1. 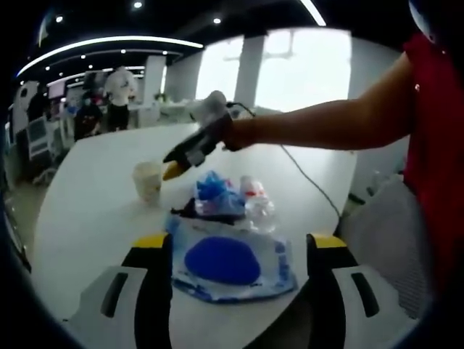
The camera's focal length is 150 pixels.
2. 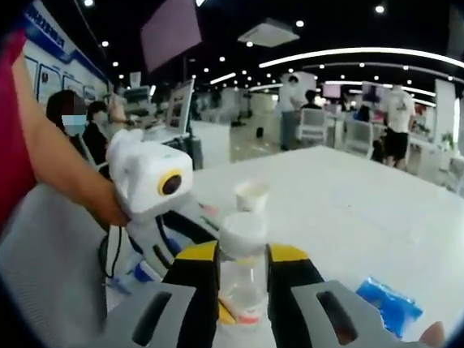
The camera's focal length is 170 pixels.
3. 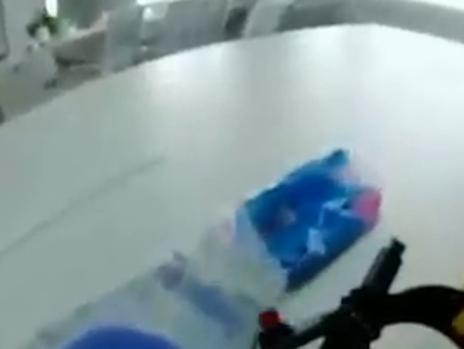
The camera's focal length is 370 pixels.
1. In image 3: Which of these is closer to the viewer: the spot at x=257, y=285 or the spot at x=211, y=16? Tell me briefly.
The spot at x=257, y=285.
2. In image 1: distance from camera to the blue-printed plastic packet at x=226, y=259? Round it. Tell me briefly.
I'd say 8 in.
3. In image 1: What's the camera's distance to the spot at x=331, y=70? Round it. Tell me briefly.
About 68 in.
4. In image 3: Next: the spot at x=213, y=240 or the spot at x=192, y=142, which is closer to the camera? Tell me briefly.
The spot at x=213, y=240 is the nearer one.
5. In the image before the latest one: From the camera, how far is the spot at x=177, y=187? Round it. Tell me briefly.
Depth: 6 in.
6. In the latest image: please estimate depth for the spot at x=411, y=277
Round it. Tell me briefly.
The spot at x=411, y=277 sits about 9 in away.
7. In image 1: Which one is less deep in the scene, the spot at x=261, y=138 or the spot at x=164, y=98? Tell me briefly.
I'd say the spot at x=261, y=138.
